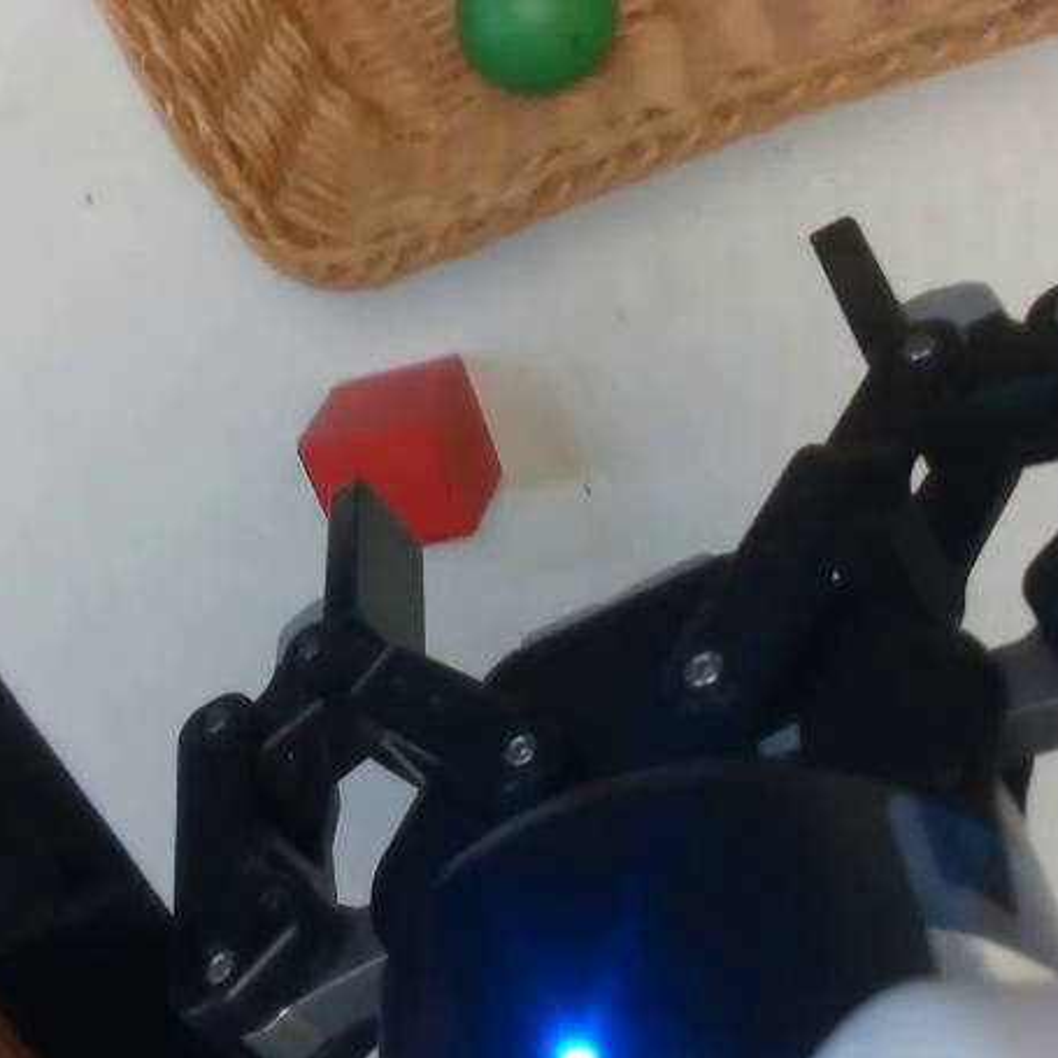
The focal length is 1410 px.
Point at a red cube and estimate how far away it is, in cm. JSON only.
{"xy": [403, 431], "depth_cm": 45.6}
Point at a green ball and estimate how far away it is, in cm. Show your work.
Location: (526, 45)
Edges: (461, 47), (608, 47)
Span in pixels = 608 - 461 = 147 px
True span ≈ 4.0 cm
Distance from the camera = focal length * true span / span in pixels = 1410 * 4.0 / 147 = 38.4 cm
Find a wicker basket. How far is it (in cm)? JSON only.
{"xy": [366, 161], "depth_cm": 43.7}
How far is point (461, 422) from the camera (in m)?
0.480
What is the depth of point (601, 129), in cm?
39.0
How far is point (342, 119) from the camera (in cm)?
43.8
